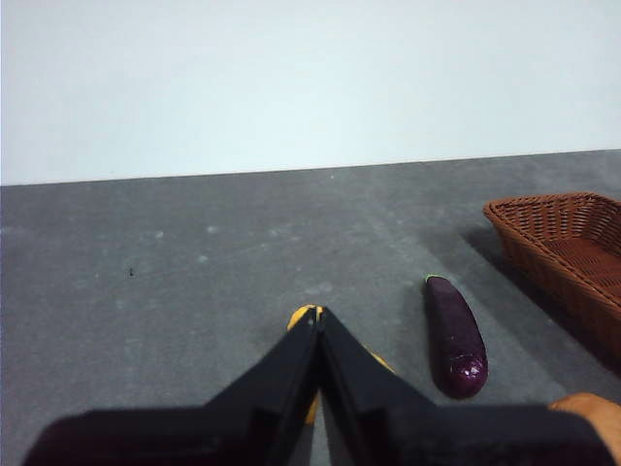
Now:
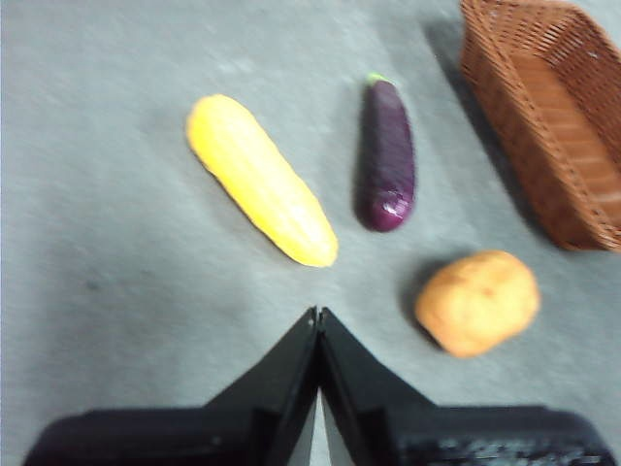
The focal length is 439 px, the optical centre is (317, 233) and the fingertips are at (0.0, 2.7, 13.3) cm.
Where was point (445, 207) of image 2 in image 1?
[526, 370]
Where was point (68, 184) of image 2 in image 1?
[201, 388]
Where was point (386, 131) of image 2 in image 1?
[446, 310]
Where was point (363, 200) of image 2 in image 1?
[440, 371]
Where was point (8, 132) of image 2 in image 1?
[161, 357]
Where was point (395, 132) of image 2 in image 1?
[454, 310]
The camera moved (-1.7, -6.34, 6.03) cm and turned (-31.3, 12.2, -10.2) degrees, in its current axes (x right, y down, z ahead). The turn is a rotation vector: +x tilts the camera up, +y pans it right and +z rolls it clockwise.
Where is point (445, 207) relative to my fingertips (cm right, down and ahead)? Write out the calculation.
In image 1: (526, 370)
Lens distortion: small
With the camera's turn undone = (526, 370) rotated by (31.3, -12.2, 10.2) degrees = (411, 147)
Parallax in y = 147 - 207 = -60 px
Pixels from centre = 147 - 233 = -86 px
Depth = (focal length * move down - pixels from centre * move ahead) / parallax = (439 * (-6.34) - (-86) * 6.03) / (-60) = (-2783.26 - (-518.58)) / (-60) = -2264.68 / (-60) = 37.7 cm
Right of the camera = (x - centre x) * depth / focal length = (445 - 317) * 37.7 / 439 = 11.0 cm
Down from the camera = (y - centre y) * depth / focal length = (207 - 233) * 37.7 / 439 = -2.2 cm
From the fingertips = (right, down, depth) - fingertips = (11.0, -2.2, 37.7) - (0.0, 2.7, 13.3) = (11.0, -4.9, 24.4) cm
Would the fingertips close on that exact spot? no
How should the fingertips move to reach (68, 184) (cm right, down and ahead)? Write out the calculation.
In image 1: (201, 388)
Lens distortion: small
With the camera's turn undone = (201, 388) rotated by (31.3, -12.2, 10.2) degrees = (91, 110)
Parallax in y = 110 - 184 = -74 px
Pixels from centre = 110 - 233 = -123 px
Depth = (focal length * move down - pixels from centre * move ahead) / parallax = (439 * (-6.34) - (-123) * 6.03) / (-74) = (-2783.26 - (-741.69)) / (-74) = -2041.57 / (-74) = 27.6 cm
Right of the camera ≈ -15.5 cm
Down from the camera ≈ -3.0 cm
From the fingertips = (right, down, depth) - fingertips = (-15.5, -3.0, 27.6) - (0.0, 2.7, 13.3) = (-15.5, -5.7, 14.3) cm
Would the fingertips close on that exact spot? no
